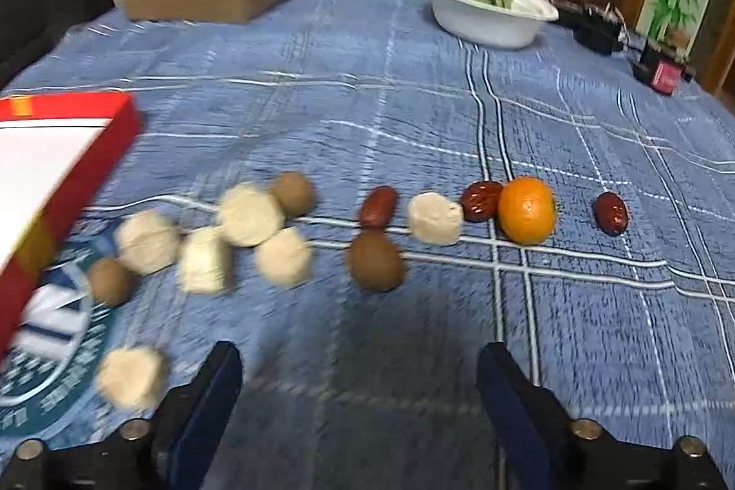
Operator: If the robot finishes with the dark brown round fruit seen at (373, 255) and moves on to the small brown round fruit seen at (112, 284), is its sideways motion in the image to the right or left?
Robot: left
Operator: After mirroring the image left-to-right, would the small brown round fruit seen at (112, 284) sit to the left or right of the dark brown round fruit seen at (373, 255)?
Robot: right
